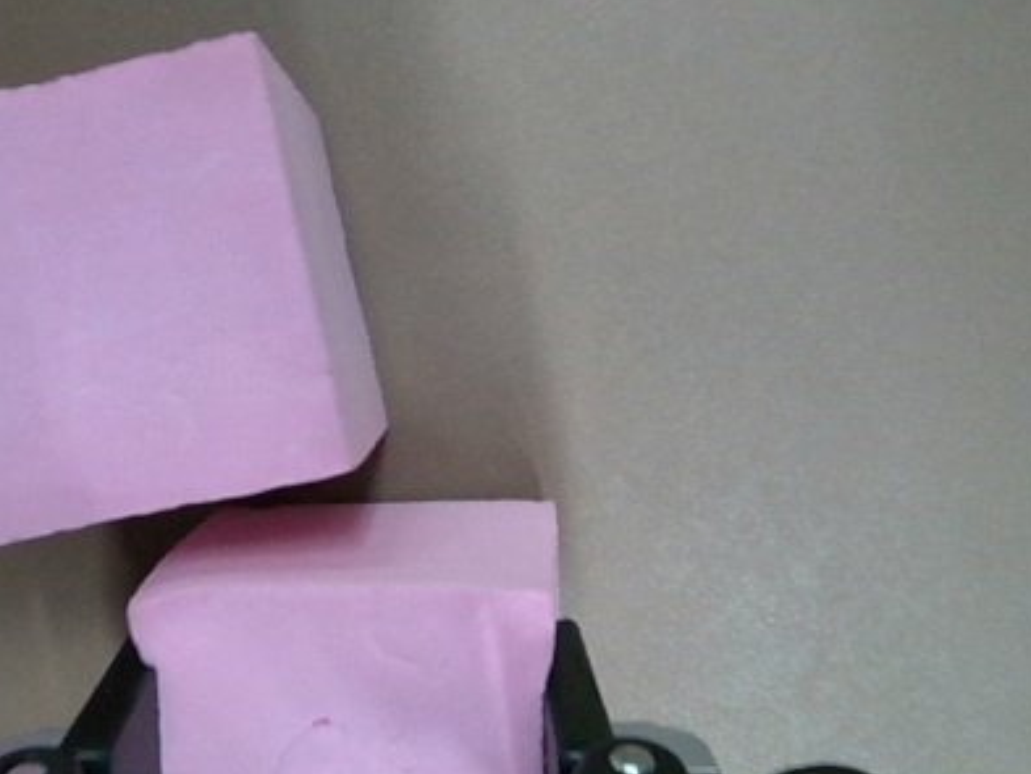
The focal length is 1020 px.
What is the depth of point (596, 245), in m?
0.196
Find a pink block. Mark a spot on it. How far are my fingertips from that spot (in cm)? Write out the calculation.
Where the fingertips would meet: pixel (356, 667), depth: about 16.4 cm
Pink block: pixel (350, 659), depth: about 13.2 cm
Forward = object depth - fingertip depth = 13.2 - 16.4 = -3.2 cm
Right of the fingertips: about 0.1 cm
Down from the fingertips: about -1.2 cm
Distance = sqrt(forward^2 + right^2 + down^2) = sqrt((-3.2)^2 + 0.1^2 + (-1.2)^2) = 3.4 cm
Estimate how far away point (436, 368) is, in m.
0.197
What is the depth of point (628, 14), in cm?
19.7
